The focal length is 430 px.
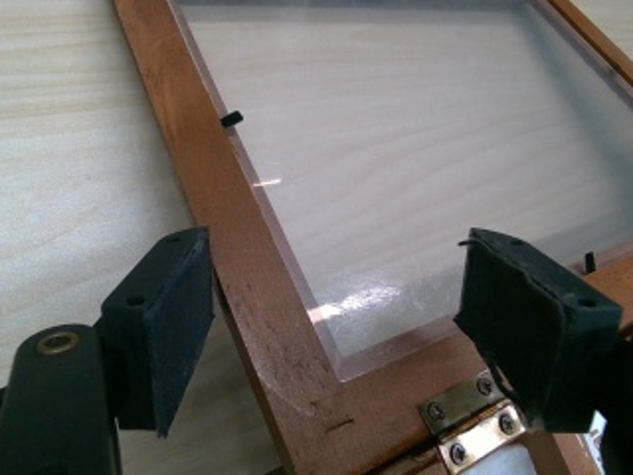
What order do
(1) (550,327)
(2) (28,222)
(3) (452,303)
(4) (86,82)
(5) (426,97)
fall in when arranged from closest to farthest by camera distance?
(1) (550,327) → (2) (28,222) → (4) (86,82) → (3) (452,303) → (5) (426,97)

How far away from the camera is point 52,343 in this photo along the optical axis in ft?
0.214

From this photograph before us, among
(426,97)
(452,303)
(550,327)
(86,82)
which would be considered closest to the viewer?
(550,327)

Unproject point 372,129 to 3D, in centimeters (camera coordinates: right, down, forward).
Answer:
(2.5, -4.8, 19.0)

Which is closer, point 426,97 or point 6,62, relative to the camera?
point 6,62

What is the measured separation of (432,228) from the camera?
18.2cm

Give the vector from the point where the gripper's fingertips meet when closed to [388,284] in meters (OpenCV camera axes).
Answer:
(0.021, 0.011, 0.051)

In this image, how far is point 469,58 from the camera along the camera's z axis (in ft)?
0.783

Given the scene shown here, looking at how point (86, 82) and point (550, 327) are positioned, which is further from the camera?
point (86, 82)

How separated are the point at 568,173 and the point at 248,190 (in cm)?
19.7

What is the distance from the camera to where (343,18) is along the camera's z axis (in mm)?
210

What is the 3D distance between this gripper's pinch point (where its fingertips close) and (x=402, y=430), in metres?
0.042

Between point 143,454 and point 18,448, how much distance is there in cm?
7.0

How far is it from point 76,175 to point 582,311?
13.8cm

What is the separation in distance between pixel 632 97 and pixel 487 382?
0.663 ft

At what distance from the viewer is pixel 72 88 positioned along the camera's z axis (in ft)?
0.468

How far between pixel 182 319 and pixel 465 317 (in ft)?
0.200

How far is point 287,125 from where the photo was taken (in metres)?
0.172

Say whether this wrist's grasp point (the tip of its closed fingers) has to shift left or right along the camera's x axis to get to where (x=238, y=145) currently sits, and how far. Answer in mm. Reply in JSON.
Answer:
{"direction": "left", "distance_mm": 29}

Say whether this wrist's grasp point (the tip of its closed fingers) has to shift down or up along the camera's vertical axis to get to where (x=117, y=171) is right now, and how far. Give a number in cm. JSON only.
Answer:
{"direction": "up", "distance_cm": 2.8}

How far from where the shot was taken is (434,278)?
173 millimetres

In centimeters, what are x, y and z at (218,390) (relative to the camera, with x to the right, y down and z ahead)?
(-2.9, 4.6, 12.7)

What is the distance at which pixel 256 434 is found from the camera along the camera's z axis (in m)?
0.126

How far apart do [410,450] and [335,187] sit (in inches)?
4.02

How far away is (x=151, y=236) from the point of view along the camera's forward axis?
5.34 inches

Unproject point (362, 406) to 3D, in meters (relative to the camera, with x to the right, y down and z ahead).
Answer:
(0.010, 0.037, 0.093)

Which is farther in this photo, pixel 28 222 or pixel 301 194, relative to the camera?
pixel 301 194
